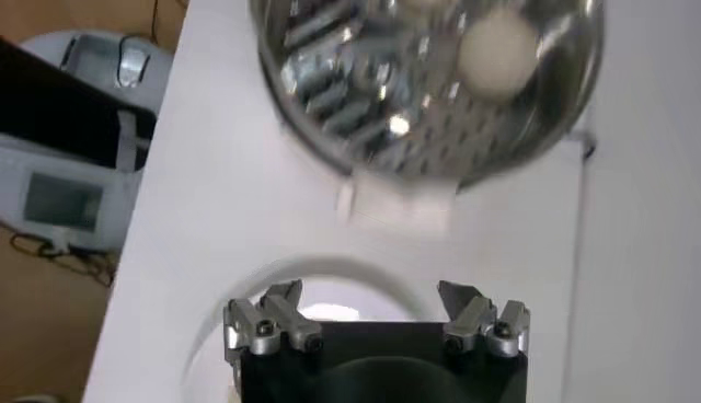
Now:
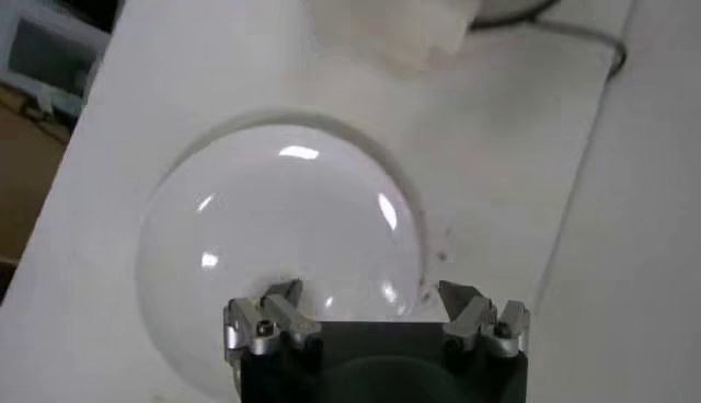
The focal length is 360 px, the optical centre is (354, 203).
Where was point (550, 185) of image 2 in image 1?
[551, 274]
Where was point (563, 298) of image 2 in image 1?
[589, 386]
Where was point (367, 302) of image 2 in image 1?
out of view
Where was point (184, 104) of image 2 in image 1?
[200, 273]
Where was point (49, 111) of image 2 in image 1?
[64, 248]
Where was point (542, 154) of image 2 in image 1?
[538, 247]
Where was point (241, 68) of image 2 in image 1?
[247, 228]
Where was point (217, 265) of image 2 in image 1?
out of view
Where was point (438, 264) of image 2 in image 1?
hidden
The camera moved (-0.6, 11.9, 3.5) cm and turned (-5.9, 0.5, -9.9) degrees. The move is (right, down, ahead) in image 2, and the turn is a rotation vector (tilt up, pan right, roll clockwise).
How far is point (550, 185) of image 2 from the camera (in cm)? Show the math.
Match in image 1: (551, 274)
Lens distortion: small
Without the rotation = (551, 274) rotated by (5.9, -0.5, 9.9) degrees = (532, 268)
Disparity in y = 268 - 185 = 83 px
Pixels from centre = 268 - 203 = 65 px
Depth = (focal length * move down - pixels from centre * move ahead) / disparity = (360 * 11.9 - 65 * 3.5) / 83 = (4284 - 227.5) / 83 = 4056.5 / 83 = 48.9 cm
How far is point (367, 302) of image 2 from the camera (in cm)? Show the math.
Match in image 1: out of view, so can't triangulate
Depth ≈ 43.7 cm
